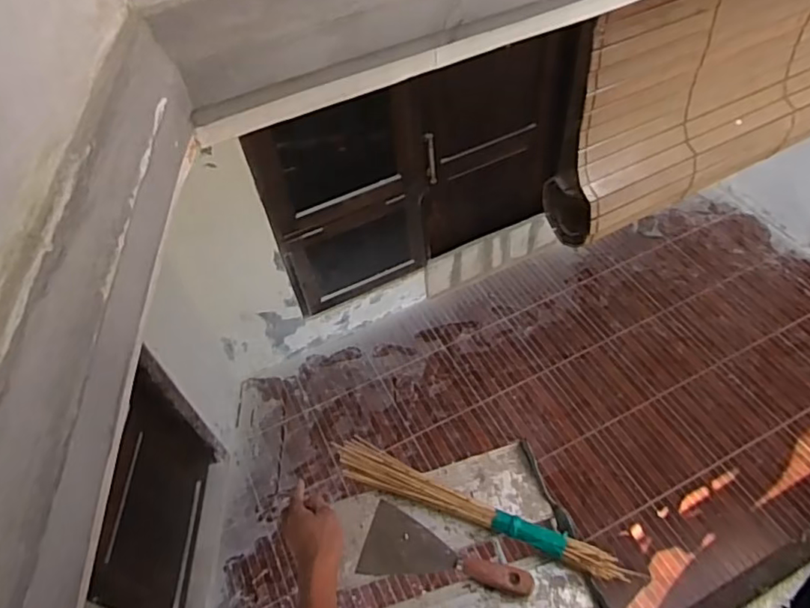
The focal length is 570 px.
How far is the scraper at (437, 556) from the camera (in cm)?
67.2
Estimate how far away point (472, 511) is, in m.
0.671
